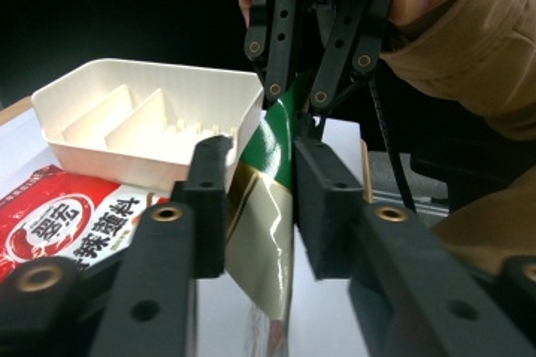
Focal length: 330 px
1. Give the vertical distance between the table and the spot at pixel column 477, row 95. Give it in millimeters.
approx. 127 mm
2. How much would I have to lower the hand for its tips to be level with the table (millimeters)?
approx. 171 mm
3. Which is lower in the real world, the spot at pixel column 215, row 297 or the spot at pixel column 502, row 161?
the spot at pixel column 215, row 297
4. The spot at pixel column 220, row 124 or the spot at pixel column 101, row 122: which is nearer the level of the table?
the spot at pixel column 220, row 124
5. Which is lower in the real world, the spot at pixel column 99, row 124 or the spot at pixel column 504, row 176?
the spot at pixel column 504, row 176
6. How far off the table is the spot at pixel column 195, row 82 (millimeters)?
approx. 80 mm
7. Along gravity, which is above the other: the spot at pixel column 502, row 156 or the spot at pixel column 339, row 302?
the spot at pixel column 502, row 156
